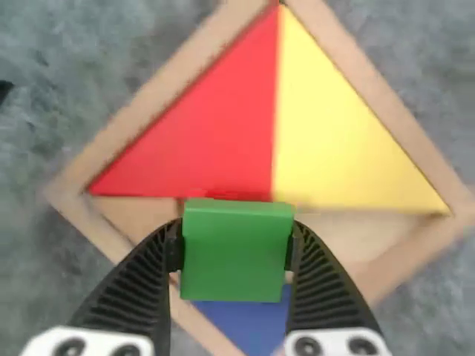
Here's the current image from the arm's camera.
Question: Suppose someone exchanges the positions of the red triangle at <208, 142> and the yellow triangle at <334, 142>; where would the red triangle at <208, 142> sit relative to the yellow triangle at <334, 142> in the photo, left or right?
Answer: Right

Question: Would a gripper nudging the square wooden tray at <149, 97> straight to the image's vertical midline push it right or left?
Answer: Right

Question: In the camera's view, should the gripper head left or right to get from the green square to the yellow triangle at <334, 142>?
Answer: Right

